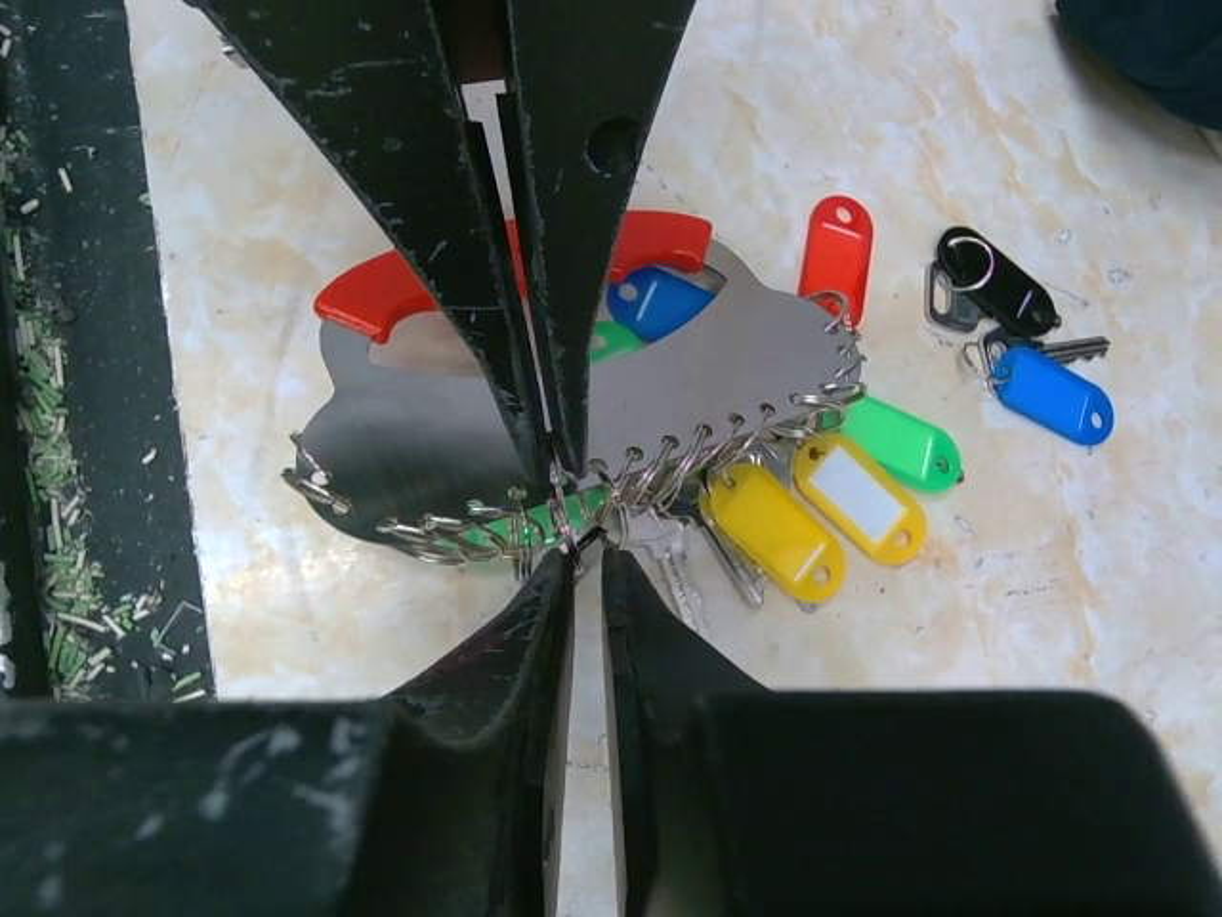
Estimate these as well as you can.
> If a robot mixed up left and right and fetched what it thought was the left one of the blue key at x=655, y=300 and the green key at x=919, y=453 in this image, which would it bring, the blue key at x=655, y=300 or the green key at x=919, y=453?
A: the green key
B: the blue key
A: the green key
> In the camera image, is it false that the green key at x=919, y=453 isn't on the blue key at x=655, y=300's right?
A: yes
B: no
A: yes
